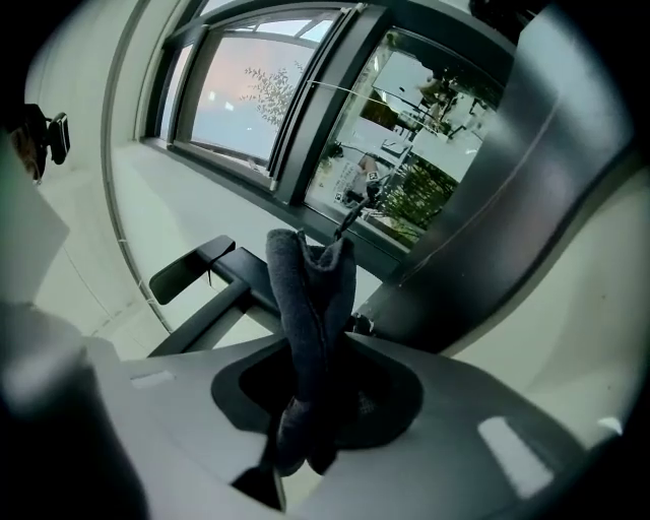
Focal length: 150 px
<question>Is the surface at (342, 120) nearer than 80 centimetres to the camera or not? Return JSON.</question>
<answer>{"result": true}</answer>
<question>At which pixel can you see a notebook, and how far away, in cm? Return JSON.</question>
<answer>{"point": null, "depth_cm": null}</answer>
<question>How far off is the surface at (425, 130) from the surface at (285, 197)? Report lengths in cm. Return JSON.</question>
<answer>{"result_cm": 50.3}</answer>
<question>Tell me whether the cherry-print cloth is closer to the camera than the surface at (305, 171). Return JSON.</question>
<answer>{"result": null}</answer>
<question>Looking at this photo, what's the depth of the dark cloth? Report lengths in cm. Return JSON.</question>
<answer>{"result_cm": 9.0}</answer>
